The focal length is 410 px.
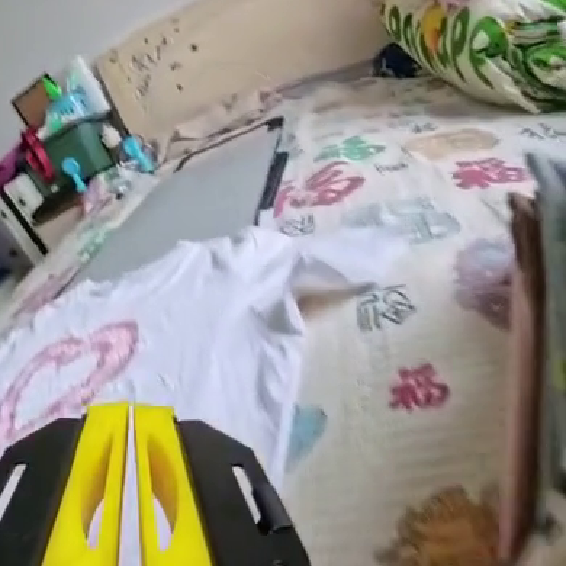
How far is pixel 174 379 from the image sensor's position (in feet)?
1.749

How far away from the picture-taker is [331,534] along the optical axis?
1.037ft

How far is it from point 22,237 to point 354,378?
3265mm

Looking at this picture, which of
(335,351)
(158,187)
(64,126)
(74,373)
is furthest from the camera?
(64,126)

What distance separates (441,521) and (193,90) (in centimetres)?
291.1

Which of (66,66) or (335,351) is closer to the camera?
(335,351)

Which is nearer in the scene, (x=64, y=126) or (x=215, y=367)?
(x=215, y=367)

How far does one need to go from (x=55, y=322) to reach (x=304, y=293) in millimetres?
618

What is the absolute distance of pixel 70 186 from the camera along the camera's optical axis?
2771 mm

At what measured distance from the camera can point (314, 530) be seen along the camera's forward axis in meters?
0.323

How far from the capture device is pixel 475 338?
47.7cm

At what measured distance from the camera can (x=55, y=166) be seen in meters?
2.688

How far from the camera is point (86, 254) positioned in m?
1.387

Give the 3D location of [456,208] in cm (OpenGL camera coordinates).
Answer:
(31.9, 14.7, -76.3)

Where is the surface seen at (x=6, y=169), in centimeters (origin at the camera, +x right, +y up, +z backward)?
(-196.9, 101.6, -267.4)

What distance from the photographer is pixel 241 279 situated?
0.717 m

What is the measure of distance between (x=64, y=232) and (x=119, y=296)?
2.155m

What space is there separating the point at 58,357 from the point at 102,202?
166.4cm

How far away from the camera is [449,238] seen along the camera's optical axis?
2.227 feet

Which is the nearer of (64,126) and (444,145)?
(444,145)

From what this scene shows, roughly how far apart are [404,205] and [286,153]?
71.2cm

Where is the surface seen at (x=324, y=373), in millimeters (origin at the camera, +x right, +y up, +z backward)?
(51, -104, -495)

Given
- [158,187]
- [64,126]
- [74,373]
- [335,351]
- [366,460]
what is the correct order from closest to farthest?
[366,460] → [335,351] → [74,373] → [158,187] → [64,126]
